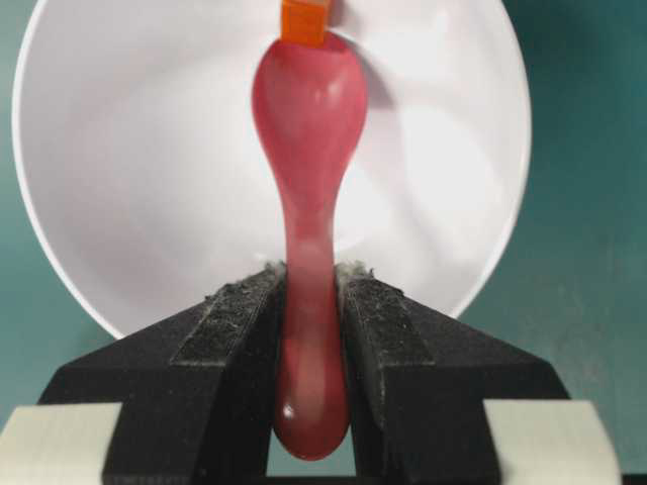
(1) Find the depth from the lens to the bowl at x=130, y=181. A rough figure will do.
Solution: 233 mm
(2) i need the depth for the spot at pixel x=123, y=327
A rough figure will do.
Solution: 204 mm
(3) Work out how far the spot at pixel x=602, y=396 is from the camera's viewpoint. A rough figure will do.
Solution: 256 mm
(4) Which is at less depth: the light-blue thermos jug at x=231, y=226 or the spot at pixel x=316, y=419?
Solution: No light-blue thermos jug in view
